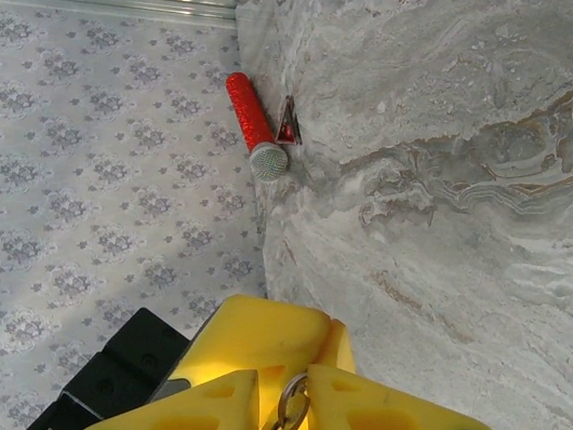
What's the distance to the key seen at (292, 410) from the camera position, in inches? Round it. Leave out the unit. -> 4
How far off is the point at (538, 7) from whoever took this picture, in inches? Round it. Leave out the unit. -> 9
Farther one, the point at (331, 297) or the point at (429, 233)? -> point at (331, 297)
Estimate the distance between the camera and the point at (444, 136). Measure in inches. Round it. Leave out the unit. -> 12
